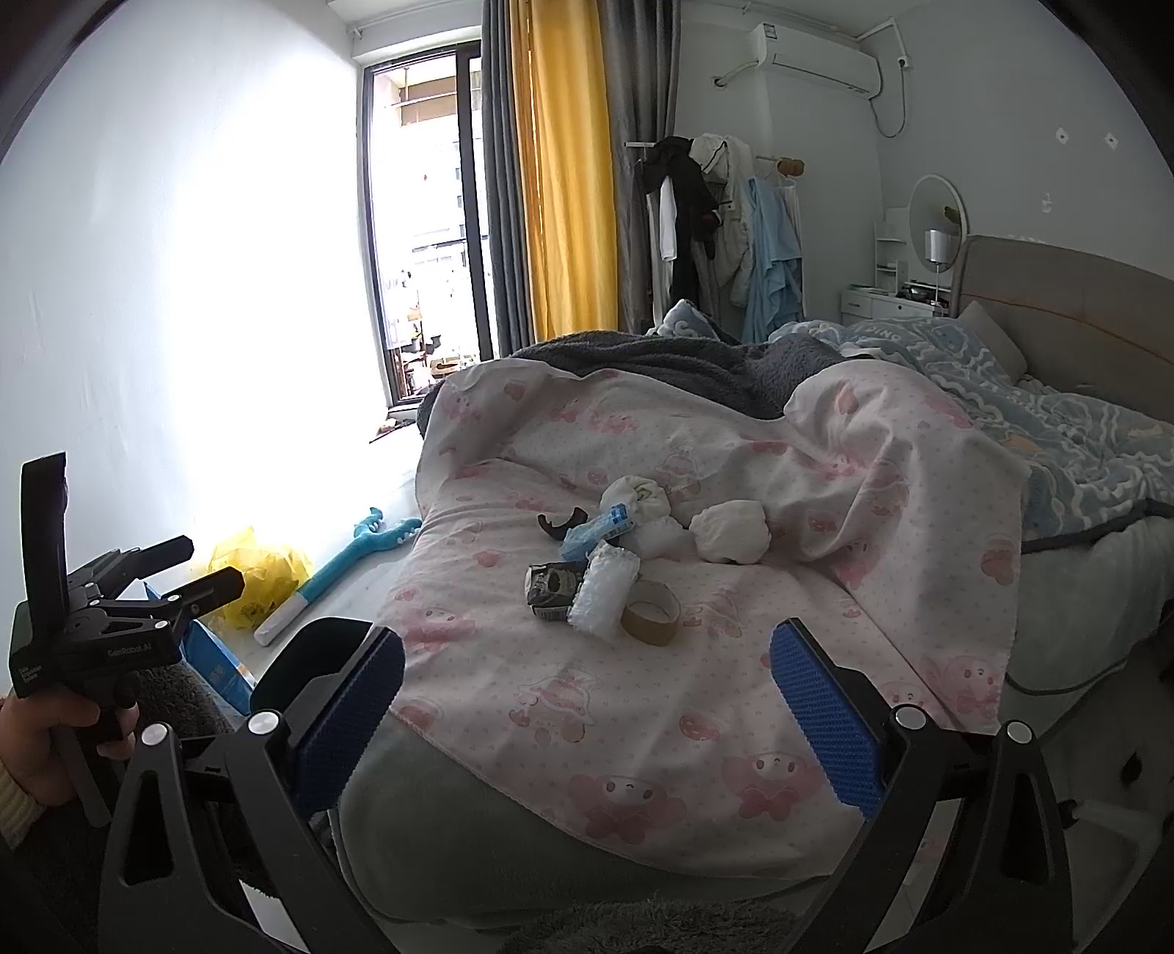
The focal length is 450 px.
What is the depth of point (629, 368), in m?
0.615
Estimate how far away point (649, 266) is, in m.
1.842
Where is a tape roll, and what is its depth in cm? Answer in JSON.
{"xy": [650, 613], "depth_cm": 31.5}
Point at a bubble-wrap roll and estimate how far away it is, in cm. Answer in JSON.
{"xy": [604, 588], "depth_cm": 31.6}
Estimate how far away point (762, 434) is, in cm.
49.3
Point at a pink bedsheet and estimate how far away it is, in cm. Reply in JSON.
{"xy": [661, 705], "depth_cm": 26.3}
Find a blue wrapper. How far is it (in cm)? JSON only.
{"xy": [599, 530], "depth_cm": 39.2}
